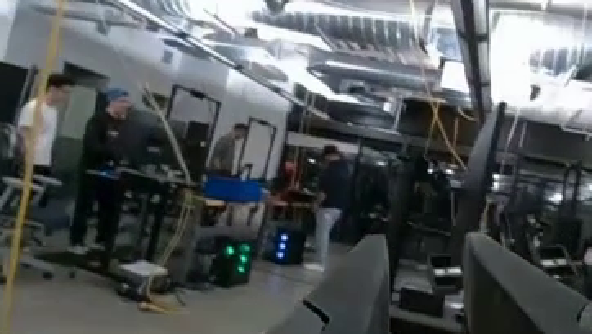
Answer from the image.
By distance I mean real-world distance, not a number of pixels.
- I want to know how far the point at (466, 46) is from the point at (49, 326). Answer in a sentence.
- Going straight from the point at (466, 46) to the point at (49, 326) covers 10.6 ft.
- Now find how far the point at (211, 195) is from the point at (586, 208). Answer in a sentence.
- The actual distance between the point at (586, 208) and the point at (211, 195) is close to 11.6 ft.
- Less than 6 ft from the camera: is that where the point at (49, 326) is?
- no
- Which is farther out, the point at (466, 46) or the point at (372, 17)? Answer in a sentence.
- Ranking the point at (466, 46) and the point at (372, 17) by depth, the farther comes out as the point at (372, 17).
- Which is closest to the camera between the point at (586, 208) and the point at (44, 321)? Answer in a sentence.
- Depth-wise, of the point at (586, 208) and the point at (44, 321), the nearer is the point at (44, 321).
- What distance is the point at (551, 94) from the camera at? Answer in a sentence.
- The distance from the camera to the point at (551, 94) is 15.7 ft.
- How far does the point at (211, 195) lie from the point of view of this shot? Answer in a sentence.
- The point at (211, 195) has a depth from the camera of 16.9 ft.
